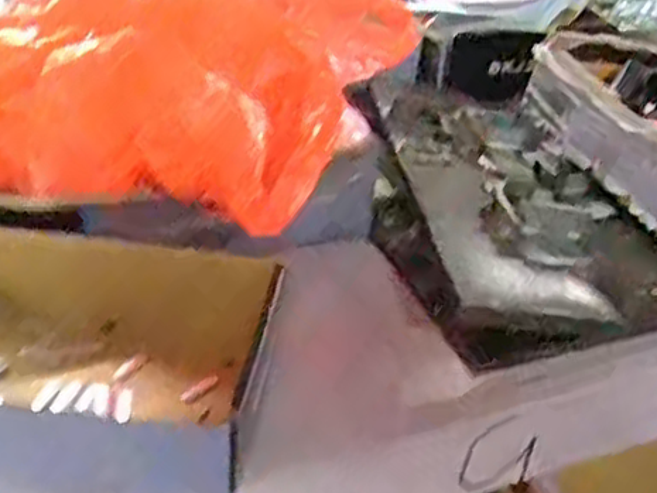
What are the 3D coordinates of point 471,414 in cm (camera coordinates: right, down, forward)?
(7.7, 9.1, 49.2)

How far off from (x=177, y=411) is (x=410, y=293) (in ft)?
0.544

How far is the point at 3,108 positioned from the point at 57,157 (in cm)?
4.1

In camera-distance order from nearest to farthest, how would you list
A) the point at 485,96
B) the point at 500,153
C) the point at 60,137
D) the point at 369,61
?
the point at 60,137 → the point at 369,61 → the point at 500,153 → the point at 485,96

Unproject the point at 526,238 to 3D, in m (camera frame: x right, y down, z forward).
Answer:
(0.120, -0.005, 0.556)

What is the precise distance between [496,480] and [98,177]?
0.284 m

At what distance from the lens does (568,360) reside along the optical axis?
0.505m

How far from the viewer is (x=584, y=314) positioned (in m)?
0.510

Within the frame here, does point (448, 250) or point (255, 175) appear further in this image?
point (448, 250)

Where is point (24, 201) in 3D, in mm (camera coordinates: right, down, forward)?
(-165, -25, 503)

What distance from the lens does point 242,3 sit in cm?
54.3

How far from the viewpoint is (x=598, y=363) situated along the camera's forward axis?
1.686 ft

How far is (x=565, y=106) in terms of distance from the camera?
0.655 meters

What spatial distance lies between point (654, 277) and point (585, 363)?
0.294 ft

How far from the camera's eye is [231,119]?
465 mm

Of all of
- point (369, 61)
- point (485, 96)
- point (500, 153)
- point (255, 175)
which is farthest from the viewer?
point (485, 96)

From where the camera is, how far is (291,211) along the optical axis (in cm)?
48.9

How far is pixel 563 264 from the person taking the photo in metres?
0.549

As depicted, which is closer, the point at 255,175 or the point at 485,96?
the point at 255,175

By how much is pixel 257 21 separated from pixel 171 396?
227 mm

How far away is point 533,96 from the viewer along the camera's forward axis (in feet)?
2.319

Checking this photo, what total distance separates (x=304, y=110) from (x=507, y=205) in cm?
14.2

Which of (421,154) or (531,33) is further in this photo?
(531,33)
